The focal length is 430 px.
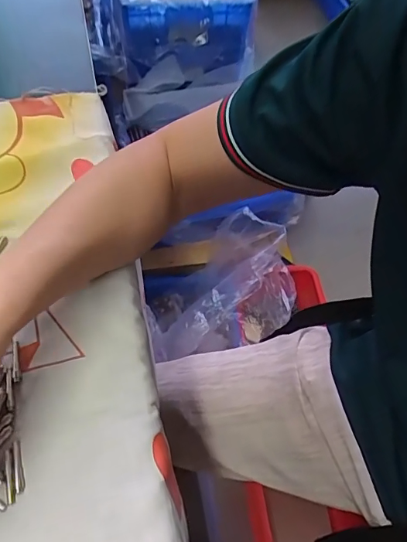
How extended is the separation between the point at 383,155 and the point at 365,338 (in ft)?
0.822

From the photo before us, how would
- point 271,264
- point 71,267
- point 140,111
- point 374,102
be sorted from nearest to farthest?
point 374,102
point 71,267
point 271,264
point 140,111

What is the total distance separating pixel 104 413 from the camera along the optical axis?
10.58 inches

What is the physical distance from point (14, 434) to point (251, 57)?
105.1cm

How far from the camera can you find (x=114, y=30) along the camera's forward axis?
3.184ft

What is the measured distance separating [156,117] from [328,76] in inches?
35.38

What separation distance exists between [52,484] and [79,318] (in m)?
0.106

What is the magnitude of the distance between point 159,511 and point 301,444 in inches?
10.64

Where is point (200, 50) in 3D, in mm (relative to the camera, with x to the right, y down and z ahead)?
(-9, -505, 995)

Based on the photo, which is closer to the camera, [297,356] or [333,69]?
[333,69]

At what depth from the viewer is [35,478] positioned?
24.9cm

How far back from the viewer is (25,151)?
14.49 inches

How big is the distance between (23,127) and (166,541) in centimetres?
34.6

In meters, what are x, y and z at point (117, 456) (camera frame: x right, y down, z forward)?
(-0.052, 0.112, 0.258)

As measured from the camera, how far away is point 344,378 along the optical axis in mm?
447

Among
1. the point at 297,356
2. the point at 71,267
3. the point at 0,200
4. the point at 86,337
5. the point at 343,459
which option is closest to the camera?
the point at 71,267

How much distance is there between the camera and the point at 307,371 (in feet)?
1.561

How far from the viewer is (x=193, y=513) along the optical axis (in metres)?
0.767

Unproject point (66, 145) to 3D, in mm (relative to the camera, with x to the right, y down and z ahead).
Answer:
(-120, -110, 375)

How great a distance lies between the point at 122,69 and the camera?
100.4cm

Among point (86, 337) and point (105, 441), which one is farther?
point (86, 337)

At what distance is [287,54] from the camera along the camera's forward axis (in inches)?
10.38

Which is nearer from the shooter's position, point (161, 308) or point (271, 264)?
point (271, 264)
